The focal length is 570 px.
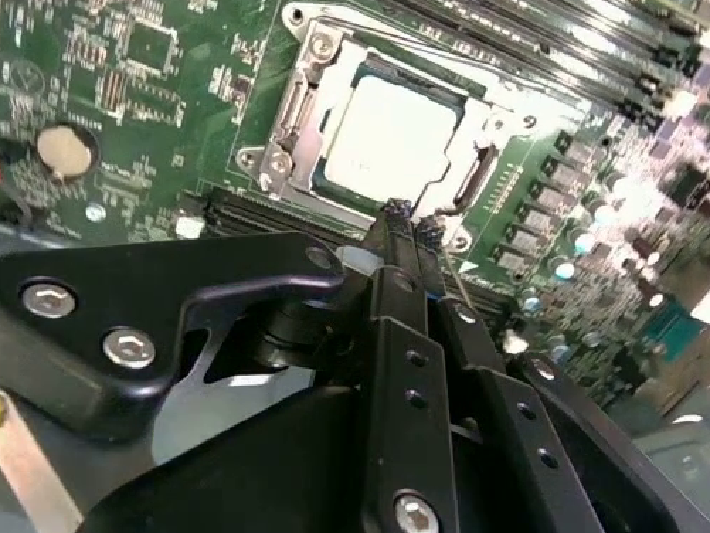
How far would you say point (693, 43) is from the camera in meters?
0.191

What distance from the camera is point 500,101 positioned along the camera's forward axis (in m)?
0.209

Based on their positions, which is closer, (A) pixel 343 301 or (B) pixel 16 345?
(B) pixel 16 345

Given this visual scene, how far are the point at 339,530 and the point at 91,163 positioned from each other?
0.650 ft

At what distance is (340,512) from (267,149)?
169mm

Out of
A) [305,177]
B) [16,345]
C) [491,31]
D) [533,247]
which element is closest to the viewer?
[16,345]

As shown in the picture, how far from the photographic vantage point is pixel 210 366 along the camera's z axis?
0.331 feet

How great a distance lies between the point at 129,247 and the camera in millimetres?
89

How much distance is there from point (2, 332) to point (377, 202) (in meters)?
0.171

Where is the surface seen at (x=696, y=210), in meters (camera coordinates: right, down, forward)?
(0.141, -0.023, 0.231)

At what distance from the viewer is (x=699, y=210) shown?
22.7 centimetres

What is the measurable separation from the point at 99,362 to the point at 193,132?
0.544ft

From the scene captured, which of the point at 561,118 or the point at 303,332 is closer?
the point at 303,332

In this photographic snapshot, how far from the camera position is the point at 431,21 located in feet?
0.640

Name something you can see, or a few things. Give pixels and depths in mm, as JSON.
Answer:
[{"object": "cpu cover", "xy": [301, 112], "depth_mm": 207}, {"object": "round coin battery", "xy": [61, 149], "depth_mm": 215}]

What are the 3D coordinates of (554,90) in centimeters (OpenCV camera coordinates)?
(7.3, -6.5, 20.7)

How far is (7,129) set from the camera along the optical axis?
217 millimetres

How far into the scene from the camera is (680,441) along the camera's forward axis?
22.1 centimetres
